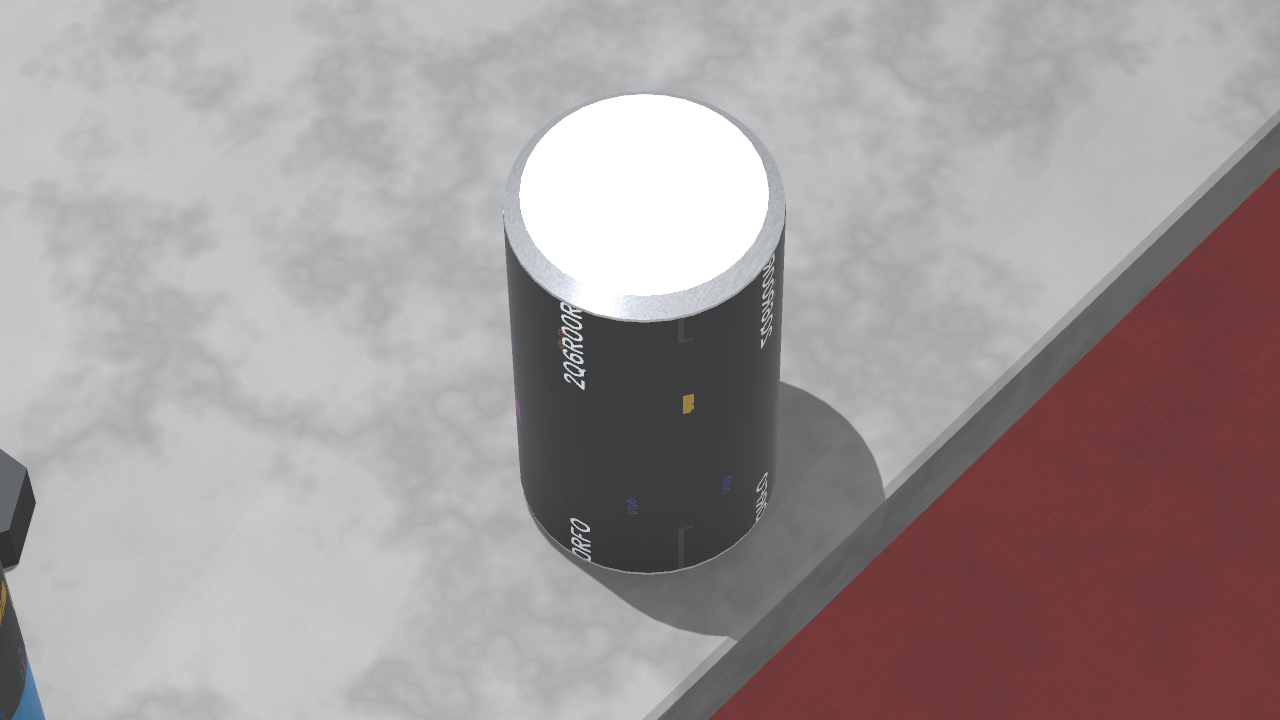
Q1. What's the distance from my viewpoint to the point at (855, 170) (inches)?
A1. 41.8 inches.

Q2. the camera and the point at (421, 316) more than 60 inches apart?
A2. Nope.

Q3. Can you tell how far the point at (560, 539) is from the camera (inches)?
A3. 38.9 inches.

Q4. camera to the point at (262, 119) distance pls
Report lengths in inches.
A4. 42.3 inches.

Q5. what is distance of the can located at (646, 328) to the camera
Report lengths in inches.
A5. 35.2 inches.

